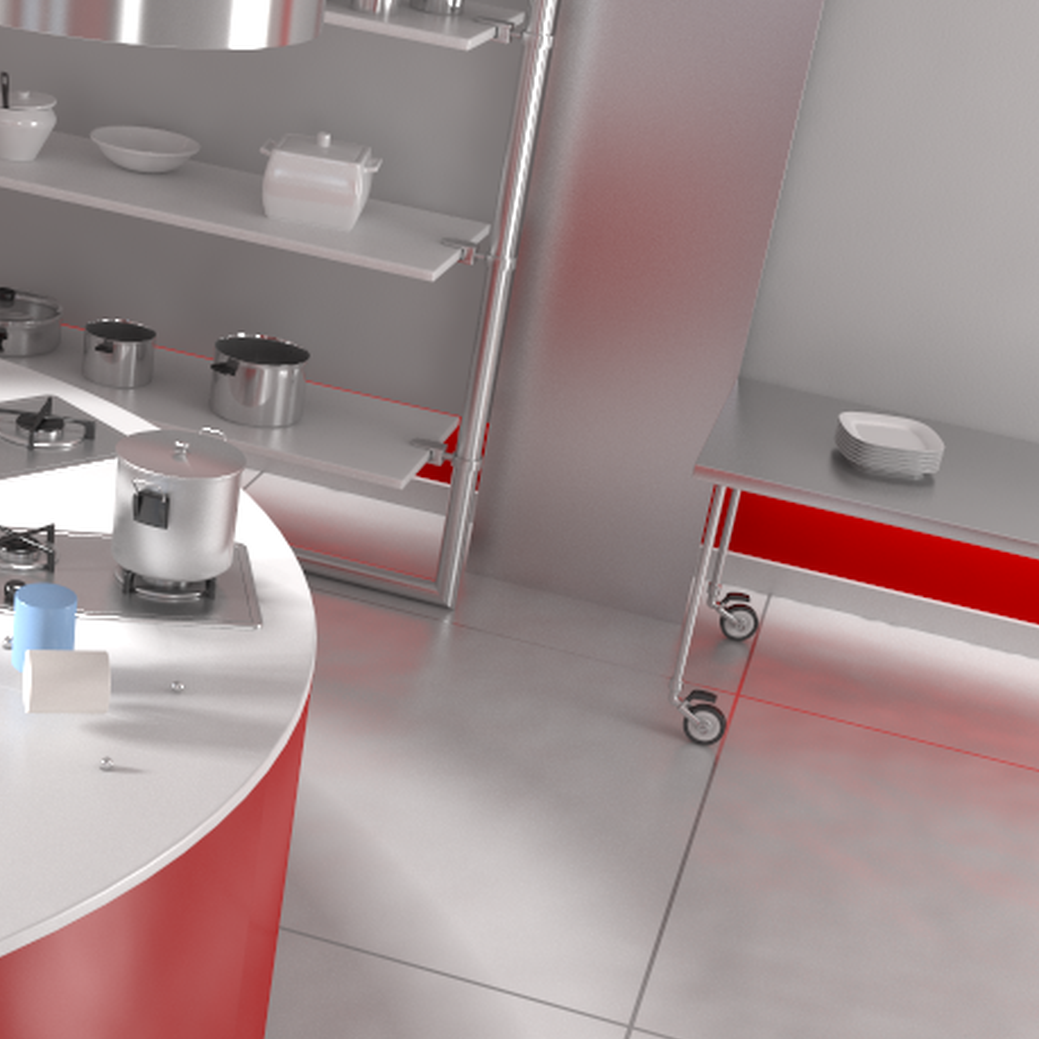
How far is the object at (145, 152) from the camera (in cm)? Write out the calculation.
Opposite edges: (90, 138), (198, 150)
Actual size ≈ 27.0 cm
Size in the image = √((198 - 90)² + (150 - 138)²) = 109 px
Focal length ≈ 2010 px
Depth = focal length · actual size / size in the image = 2010 · 27.0 / 109 = 497.9 cm
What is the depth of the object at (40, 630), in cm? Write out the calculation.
Opposite edges: (20, 586), (20, 672)
Actual size ≈ 11.4 cm
Size in the image = 672 - 586 = 86 px
Depth = focal length · actual size / size in the image = 2010 · 11.4 / 86 = 266.4 cm
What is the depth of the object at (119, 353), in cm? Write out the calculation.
Opposite edges: (83, 353), (154, 353)
Actual size ≈ 18.1 cm
Size in the image = 154 - 83 = 71 px
Depth = focal length · actual size / size in the image = 2010 · 18.1 / 71 = 512.4 cm
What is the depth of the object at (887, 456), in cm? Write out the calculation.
Opposite edges: (834, 446), (938, 468)
Actual size ≈ 24.2 cm
Size in the image = √((938 - 834)² + (468 - 446)²) = 106 px
Depth = focal length · actual size / size in the image = 2010 · 24.2 / 106 = 458.9 cm
